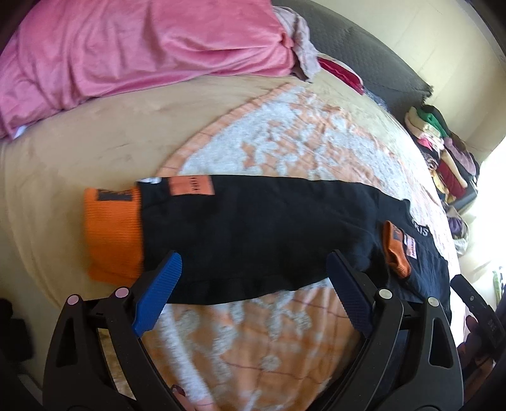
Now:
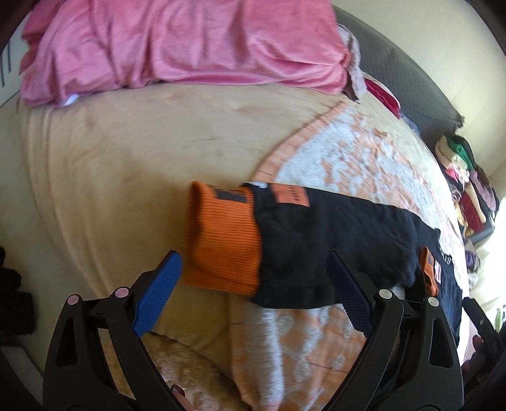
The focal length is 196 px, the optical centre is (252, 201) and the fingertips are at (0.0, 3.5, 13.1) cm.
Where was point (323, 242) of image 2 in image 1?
[224, 231]
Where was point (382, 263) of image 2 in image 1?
[317, 248]
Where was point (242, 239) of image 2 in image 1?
[123, 236]
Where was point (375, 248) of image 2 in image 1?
[307, 230]
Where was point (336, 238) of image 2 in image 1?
[246, 225]
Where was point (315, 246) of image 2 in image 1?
[211, 235]
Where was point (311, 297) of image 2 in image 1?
[208, 291]
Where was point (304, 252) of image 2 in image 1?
[195, 243]
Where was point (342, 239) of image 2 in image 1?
[255, 225]
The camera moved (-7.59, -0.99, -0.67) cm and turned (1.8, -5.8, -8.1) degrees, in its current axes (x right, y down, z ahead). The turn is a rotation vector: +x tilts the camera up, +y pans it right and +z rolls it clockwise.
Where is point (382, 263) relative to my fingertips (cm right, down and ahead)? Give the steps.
Match in image 1: (317, 248)
Lens distortion: too large to triangulate
Depth by eye ≈ 18.2 cm
Right of the camera ≈ 15.0 cm
Down from the camera ≈ 7.2 cm
From the fingertips = (right, down, depth) - fingertips = (15.0, 7.2, 18.2) - (0.0, 3.5, 13.1) = (15.0, 3.7, 5.1) cm
Between the fingers? no
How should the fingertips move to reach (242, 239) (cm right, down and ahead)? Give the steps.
Match in image 1: (123, 236)
Lens distortion: too large to triangulate
Depth by eye ≈ 13.0 cm
Right of the camera = (x - centre x) · depth / focal length = (242 - 252) · 13.0 / 196 = -0.7 cm
Down from the camera = (y - centre y) · depth / focal length = (239 - 201) · 13.0 / 196 = 2.5 cm
From the fingertips = (right, down, depth) - fingertips = (-0.7, 2.5, 13.0) - (0.0, 3.5, 13.1) = (-0.7, -1.0, -0.1) cm
Between the fingers? yes
